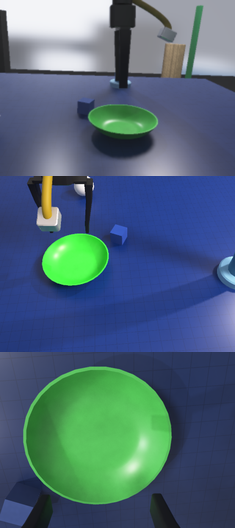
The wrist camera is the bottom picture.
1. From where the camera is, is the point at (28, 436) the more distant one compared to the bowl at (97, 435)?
no
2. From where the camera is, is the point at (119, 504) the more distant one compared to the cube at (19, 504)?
yes
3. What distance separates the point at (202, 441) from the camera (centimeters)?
25.5
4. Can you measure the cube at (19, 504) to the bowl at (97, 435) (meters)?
0.131
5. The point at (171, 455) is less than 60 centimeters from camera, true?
yes
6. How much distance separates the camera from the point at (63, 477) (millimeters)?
225
